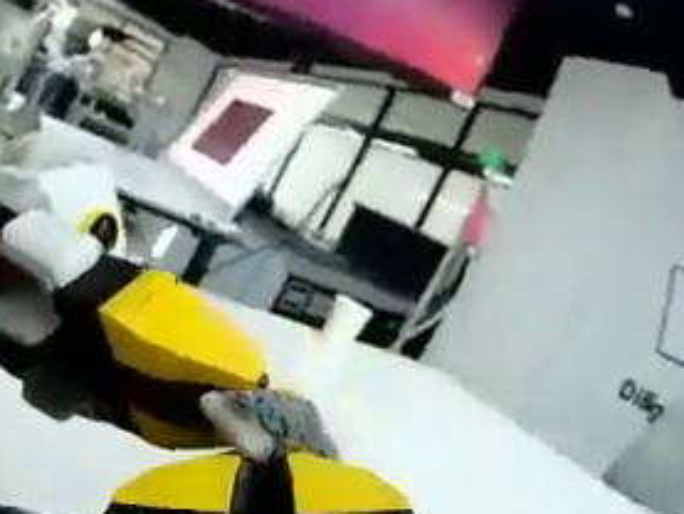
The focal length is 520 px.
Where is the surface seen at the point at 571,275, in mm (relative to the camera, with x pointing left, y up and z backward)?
(-1325, -123, -2806)

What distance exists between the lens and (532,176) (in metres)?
3.08

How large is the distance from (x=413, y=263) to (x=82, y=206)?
10.720ft

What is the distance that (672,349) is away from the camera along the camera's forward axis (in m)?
2.40

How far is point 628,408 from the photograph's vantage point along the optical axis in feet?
8.09

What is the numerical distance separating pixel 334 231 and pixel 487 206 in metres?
1.87

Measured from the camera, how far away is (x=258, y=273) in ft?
8.21

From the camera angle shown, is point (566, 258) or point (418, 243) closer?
point (566, 258)

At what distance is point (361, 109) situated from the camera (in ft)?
16.58

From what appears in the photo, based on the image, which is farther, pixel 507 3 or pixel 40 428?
pixel 507 3

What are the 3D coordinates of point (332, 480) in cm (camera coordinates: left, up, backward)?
(0.1, -4.5, -10.0)

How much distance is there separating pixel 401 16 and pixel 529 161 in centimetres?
264.5

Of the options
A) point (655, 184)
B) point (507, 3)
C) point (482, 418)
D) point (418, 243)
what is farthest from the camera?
point (418, 243)

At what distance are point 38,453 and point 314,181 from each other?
4.96 meters

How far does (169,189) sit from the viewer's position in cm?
72.3

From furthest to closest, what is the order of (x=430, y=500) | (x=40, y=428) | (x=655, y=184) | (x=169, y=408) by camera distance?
(x=655, y=184)
(x=430, y=500)
(x=40, y=428)
(x=169, y=408)

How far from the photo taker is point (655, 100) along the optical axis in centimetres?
270.8

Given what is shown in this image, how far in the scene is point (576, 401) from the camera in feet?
8.70

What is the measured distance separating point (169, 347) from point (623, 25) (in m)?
3.24

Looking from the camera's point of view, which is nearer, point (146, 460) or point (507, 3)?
point (146, 460)

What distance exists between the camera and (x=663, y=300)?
8.245 ft

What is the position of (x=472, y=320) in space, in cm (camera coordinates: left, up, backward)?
(-78.4, -37.6, -304.0)

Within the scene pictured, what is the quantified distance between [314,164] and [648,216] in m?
3.36
